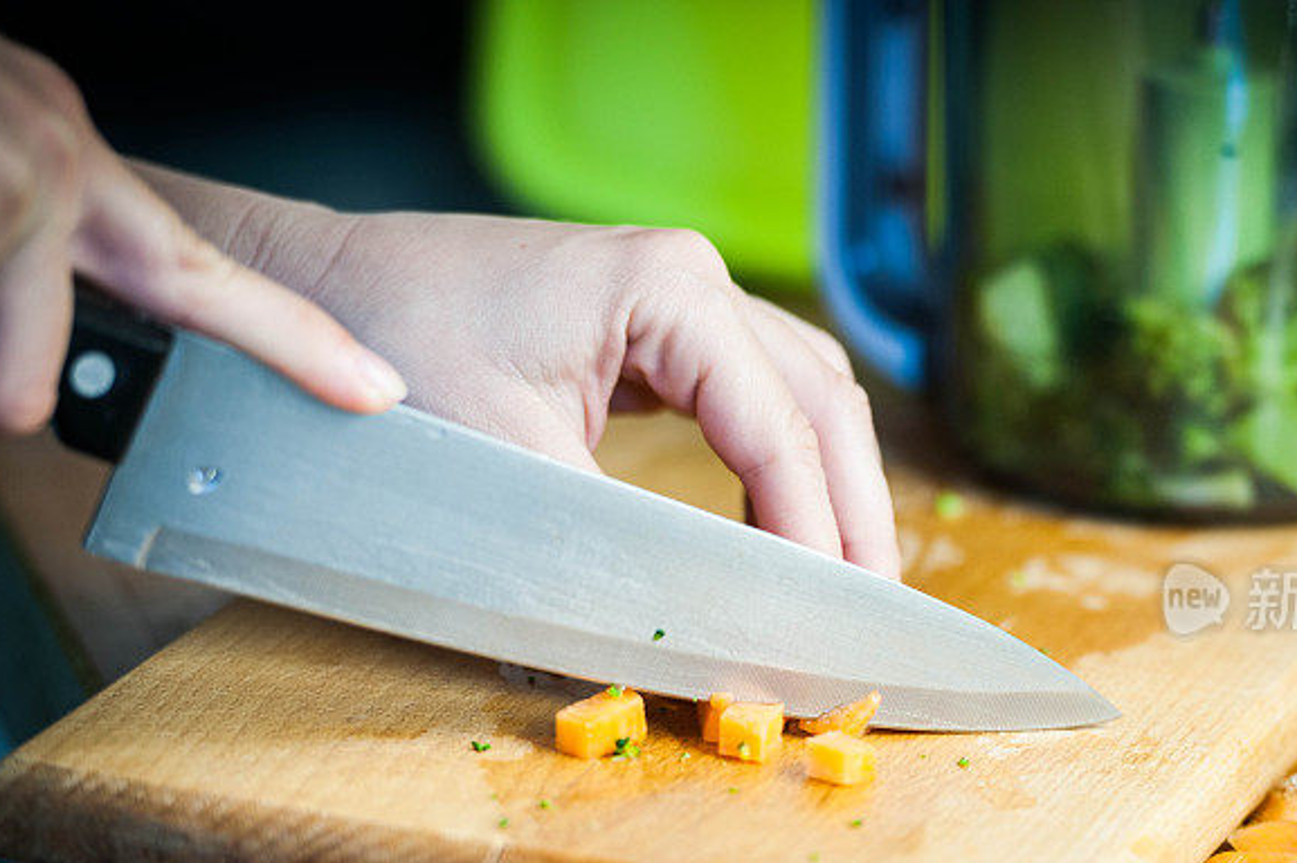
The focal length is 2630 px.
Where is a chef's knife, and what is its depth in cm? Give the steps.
Pixel: (504, 549)
Endpoints: (55, 423), (1116, 711)
Size in pixels = √((1116 - 55)² + (711 - 423)²) = 1099 px
Real size ≈ 23.2 cm
Depth = focal length × real size / size in pixels = 2630 × 23.2 / 1099 = 55.5 cm
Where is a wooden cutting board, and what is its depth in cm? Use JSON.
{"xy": [715, 832], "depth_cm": 52.6}
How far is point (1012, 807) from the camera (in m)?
0.540
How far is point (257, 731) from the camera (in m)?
0.560
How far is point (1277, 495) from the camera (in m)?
0.680
